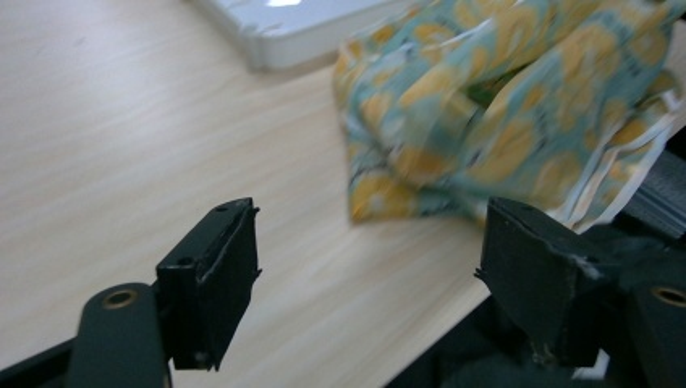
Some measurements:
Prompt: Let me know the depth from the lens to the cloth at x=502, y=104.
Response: Somewhere near 20.8 cm.

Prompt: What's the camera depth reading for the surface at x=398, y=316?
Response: 19.5 cm from the camera.

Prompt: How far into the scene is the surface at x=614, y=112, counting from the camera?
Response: 24.0 cm from the camera.

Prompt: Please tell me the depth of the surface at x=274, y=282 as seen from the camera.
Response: It's 20.0 cm away.

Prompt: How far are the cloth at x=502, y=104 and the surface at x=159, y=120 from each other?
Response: Somewhere around 24.3 cm.

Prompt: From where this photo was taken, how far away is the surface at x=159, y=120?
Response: Estimated at 26.8 cm.

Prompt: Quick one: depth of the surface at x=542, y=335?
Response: Depth: 7.4 cm.

